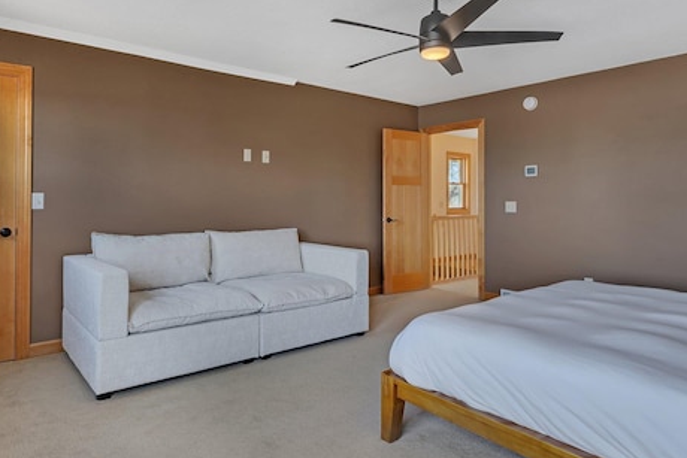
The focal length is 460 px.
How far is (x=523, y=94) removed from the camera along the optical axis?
5050 millimetres

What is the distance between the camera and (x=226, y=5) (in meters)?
2.82

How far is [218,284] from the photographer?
3.58 metres

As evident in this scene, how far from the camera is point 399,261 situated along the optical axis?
5752 millimetres

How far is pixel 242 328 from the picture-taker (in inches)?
126

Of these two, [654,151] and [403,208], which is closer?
[654,151]

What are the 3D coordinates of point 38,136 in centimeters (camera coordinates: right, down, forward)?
(-222, -67, 317)

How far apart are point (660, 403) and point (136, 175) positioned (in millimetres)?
3552

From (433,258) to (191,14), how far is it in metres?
4.85

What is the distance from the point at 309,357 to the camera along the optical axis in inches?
136

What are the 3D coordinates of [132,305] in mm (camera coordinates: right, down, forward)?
(-1319, 470, 2845)

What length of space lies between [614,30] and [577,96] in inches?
50.7

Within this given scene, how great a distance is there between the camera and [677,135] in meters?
4.09

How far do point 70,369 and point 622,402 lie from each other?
10.2 ft

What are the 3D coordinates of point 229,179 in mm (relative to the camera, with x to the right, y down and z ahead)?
(-1082, -468, 4286)

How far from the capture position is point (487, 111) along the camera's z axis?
5362mm

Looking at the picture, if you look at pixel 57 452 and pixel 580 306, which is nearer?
pixel 57 452

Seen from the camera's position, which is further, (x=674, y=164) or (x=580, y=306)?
(x=674, y=164)

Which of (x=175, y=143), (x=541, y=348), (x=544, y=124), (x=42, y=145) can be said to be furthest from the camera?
(x=544, y=124)

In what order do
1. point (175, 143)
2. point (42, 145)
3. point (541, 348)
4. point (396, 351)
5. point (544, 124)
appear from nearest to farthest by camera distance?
point (541, 348)
point (396, 351)
point (42, 145)
point (175, 143)
point (544, 124)

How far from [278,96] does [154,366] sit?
9.51 ft

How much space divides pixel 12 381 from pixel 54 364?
1.02 feet

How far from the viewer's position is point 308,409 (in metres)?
2.63
